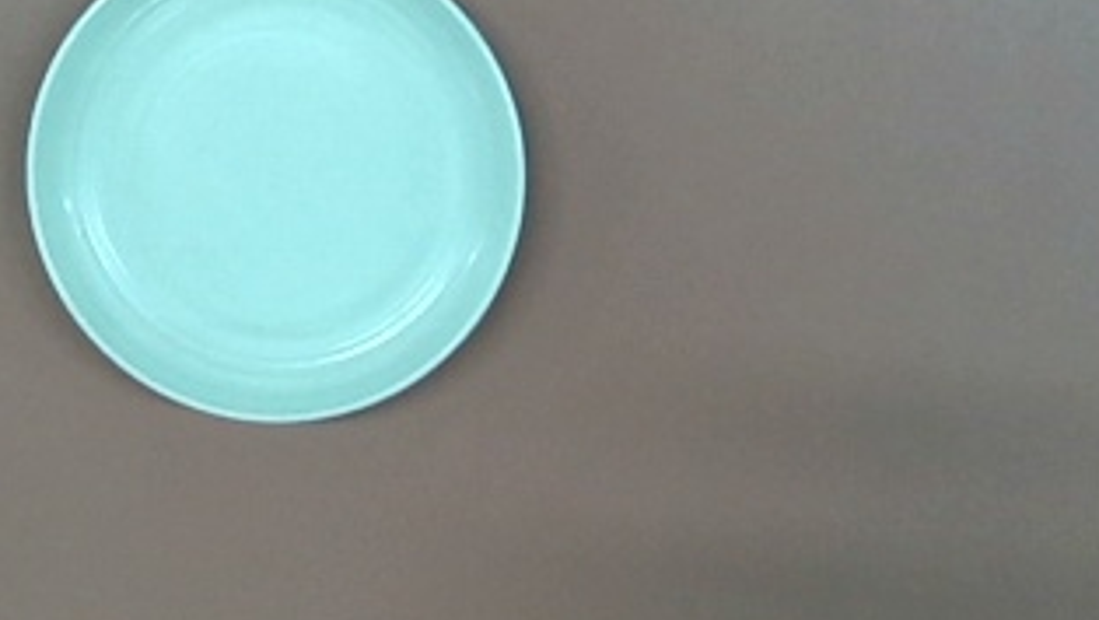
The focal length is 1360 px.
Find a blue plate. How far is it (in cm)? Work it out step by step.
Location: (271, 145)
Edge pixels: (29, 175), (523, 175)
Apparent size = 523 - 29 = 494 px
True size ≈ 19.7 cm
Depth = focal length * true size / apparent size = 1360 * 19.7 / 494 = 54.2 cm
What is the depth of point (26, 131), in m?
0.564
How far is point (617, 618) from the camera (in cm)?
59.6
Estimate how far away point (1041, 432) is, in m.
0.575
